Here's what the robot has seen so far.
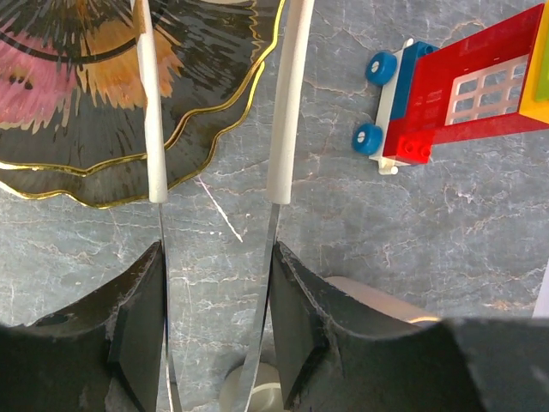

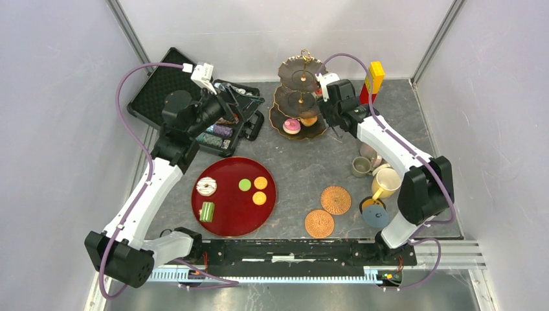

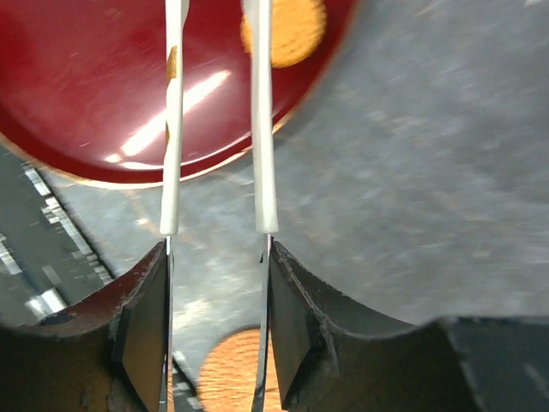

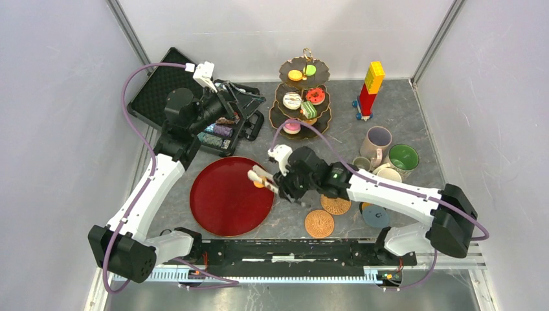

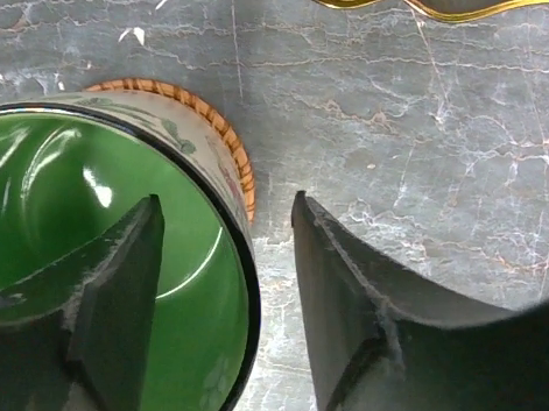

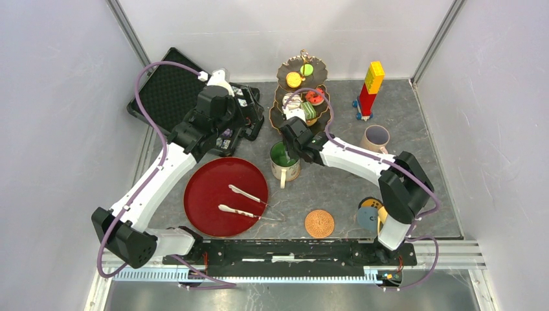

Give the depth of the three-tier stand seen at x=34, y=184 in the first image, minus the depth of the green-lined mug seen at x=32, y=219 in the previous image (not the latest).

64mm

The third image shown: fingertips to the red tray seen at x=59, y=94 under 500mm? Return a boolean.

True

